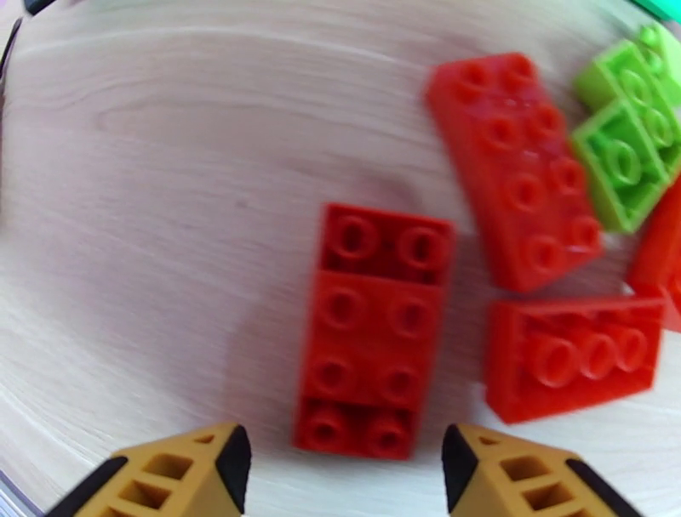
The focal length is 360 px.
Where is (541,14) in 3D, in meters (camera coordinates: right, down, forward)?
(0.080, -0.102, 0.098)

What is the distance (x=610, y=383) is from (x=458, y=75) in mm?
99

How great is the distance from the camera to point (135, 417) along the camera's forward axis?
0.104m

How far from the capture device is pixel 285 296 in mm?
102

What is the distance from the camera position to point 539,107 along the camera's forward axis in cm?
7.8

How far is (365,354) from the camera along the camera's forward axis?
0.269 ft

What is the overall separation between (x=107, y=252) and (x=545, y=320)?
137 millimetres

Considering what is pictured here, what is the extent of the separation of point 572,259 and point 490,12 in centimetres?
9.5

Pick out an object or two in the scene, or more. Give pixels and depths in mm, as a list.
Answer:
- stacked red brick (371,341): 82 mm

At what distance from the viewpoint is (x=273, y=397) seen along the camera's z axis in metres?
0.103

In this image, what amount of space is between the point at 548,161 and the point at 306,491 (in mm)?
126

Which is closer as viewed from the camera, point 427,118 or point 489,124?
point 489,124

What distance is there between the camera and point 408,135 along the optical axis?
10.0 cm

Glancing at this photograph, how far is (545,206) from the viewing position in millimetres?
80

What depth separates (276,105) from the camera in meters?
0.101

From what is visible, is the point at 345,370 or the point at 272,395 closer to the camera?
the point at 345,370

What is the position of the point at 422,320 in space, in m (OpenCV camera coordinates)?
(0.018, 0.013, 0.081)
